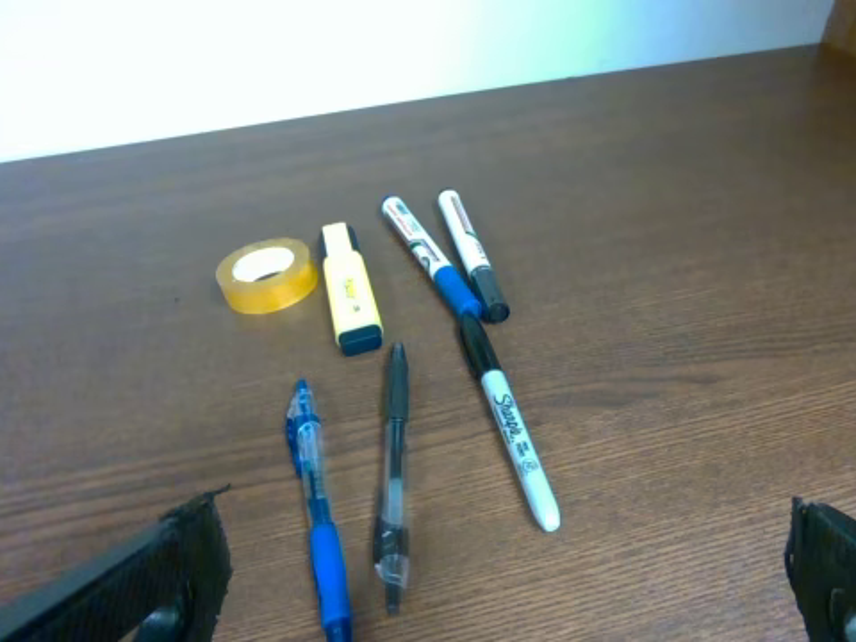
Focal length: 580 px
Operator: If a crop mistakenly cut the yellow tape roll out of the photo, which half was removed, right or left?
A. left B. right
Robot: A
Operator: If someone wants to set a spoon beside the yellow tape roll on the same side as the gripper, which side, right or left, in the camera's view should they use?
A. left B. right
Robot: B
